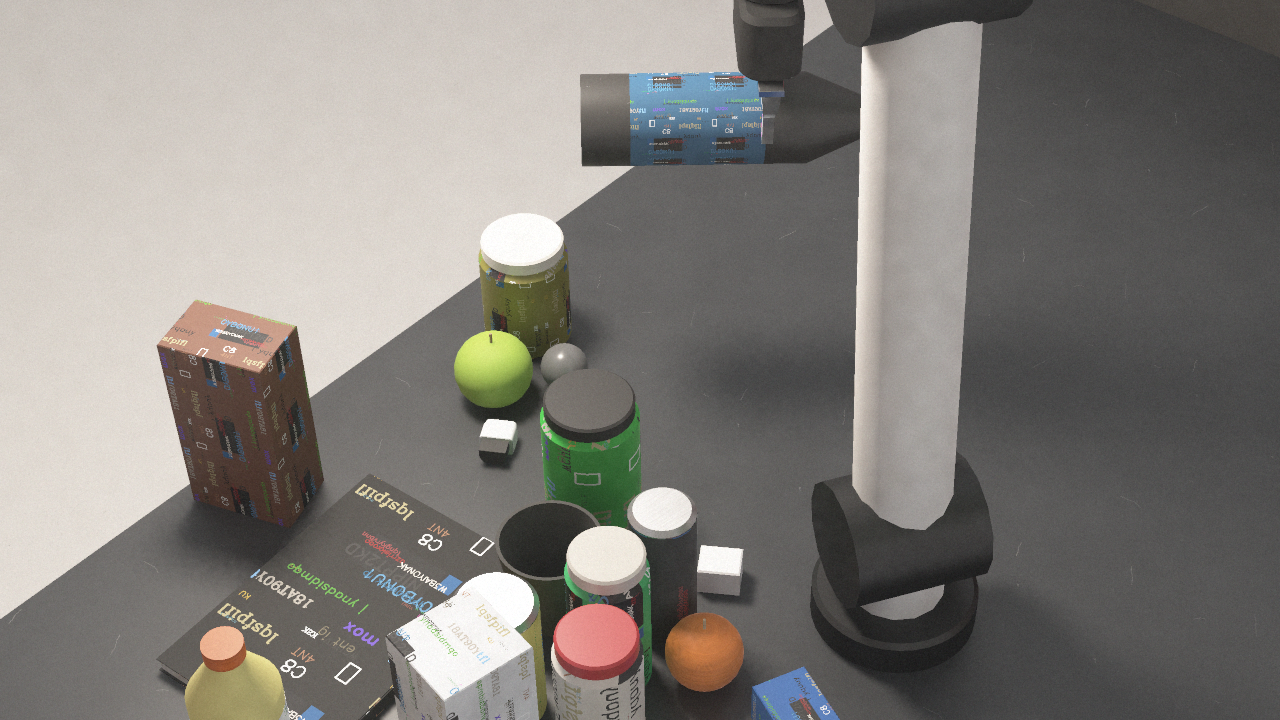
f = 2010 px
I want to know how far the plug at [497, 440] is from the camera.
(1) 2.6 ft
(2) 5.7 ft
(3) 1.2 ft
(2) 5.7 ft
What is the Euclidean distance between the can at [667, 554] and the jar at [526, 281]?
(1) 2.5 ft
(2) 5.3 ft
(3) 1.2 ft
(3) 1.2 ft
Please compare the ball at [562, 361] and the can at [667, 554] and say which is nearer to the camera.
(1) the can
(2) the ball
(1) the can
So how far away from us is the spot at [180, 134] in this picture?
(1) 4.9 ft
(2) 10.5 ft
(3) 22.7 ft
(2) 10.5 ft
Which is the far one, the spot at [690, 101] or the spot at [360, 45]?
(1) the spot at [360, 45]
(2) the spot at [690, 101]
(1) the spot at [360, 45]
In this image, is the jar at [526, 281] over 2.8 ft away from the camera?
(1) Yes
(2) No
(1) Yes
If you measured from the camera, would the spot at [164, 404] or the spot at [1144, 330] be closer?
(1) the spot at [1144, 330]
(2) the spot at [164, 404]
(1) the spot at [1144, 330]
